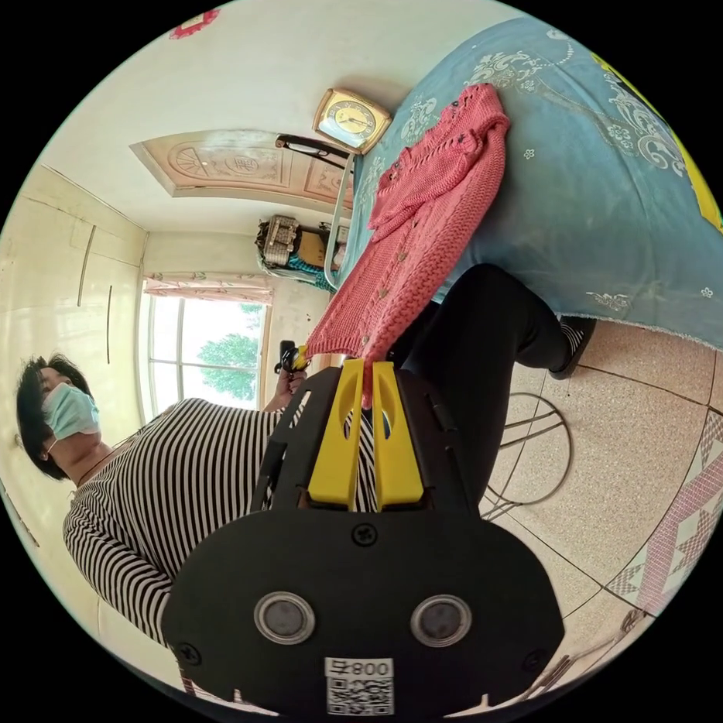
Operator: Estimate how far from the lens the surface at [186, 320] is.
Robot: Approximately 2.40 metres
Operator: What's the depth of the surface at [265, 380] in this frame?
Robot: Approximately 2.83 metres
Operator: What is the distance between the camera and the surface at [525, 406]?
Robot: Approximately 0.56 metres
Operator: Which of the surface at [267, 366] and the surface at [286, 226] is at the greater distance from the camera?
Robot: The surface at [267, 366]
